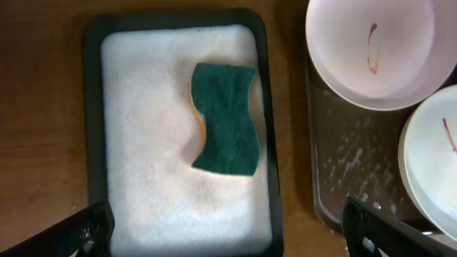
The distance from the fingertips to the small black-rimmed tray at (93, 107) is 22.5 cm.
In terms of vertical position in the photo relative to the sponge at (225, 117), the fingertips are further down.
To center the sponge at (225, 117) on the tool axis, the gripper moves 0.3 cm left and 2.4 cm down.
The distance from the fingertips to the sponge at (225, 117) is 15.4 cm.
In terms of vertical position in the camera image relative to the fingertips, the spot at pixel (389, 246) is further down.
